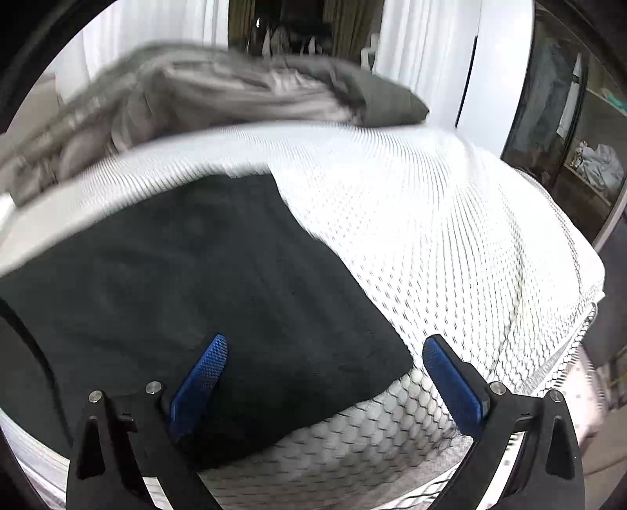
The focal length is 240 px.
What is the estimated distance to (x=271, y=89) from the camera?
53.7 centimetres

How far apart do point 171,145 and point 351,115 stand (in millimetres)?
533

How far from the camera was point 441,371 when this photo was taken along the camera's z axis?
92 millimetres

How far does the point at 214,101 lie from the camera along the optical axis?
1.673 feet

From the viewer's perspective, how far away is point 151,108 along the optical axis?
44.1cm

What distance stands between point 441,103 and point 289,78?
5.256 feet

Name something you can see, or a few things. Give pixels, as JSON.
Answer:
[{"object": "pants", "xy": [188, 282]}]

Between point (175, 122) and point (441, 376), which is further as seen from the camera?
point (175, 122)

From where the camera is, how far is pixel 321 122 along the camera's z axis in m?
0.62

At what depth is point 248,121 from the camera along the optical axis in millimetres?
598

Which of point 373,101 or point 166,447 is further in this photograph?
point 373,101

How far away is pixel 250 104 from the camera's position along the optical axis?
543mm

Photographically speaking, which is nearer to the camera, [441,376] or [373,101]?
[441,376]

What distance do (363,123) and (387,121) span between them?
7.5 centimetres

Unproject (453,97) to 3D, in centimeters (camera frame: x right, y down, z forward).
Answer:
(106.8, -138.9, 137.0)

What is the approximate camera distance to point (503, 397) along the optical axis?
0.06 metres

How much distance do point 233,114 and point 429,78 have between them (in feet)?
5.60

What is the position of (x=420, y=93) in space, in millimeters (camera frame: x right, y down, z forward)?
(793, -1393, 1435)
